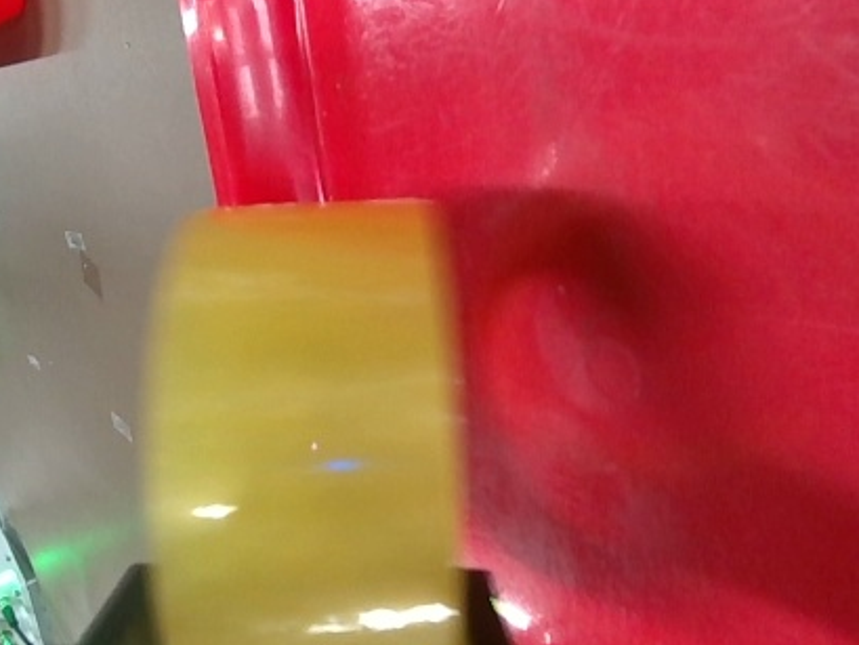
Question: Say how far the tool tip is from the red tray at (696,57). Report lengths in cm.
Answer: 13.1 cm

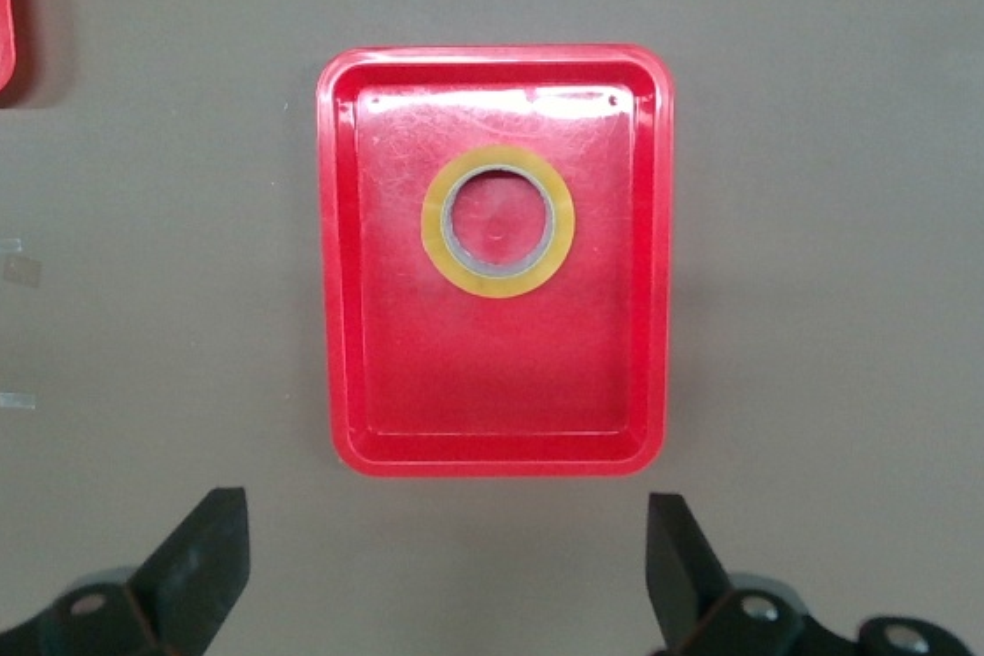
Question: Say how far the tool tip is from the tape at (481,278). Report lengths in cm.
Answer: 33.6 cm

